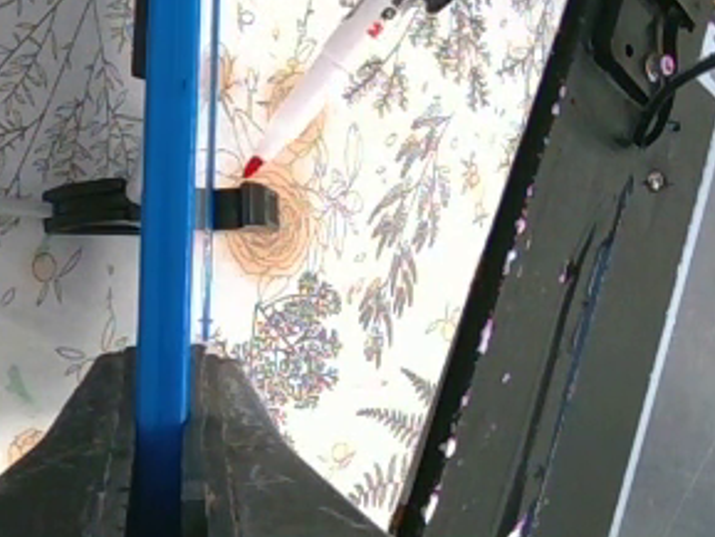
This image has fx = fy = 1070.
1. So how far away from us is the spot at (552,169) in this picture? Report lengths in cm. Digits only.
48.3
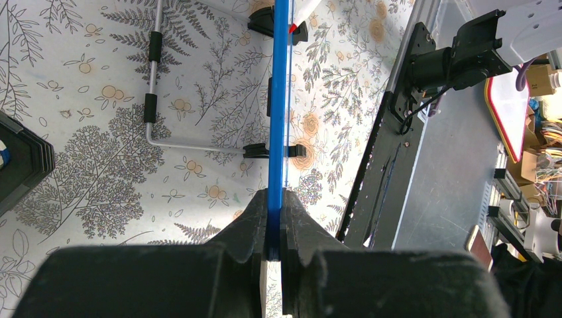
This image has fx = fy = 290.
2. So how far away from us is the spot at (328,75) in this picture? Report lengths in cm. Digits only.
40.0
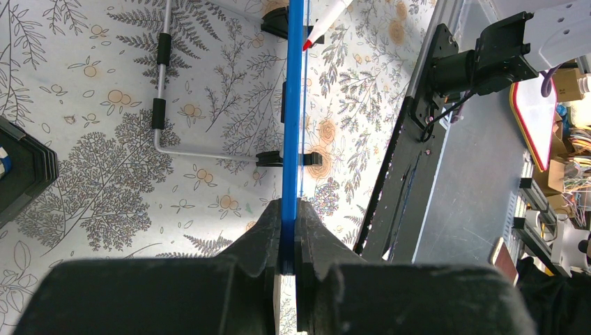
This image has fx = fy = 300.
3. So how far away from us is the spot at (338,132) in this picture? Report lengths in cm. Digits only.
39.2
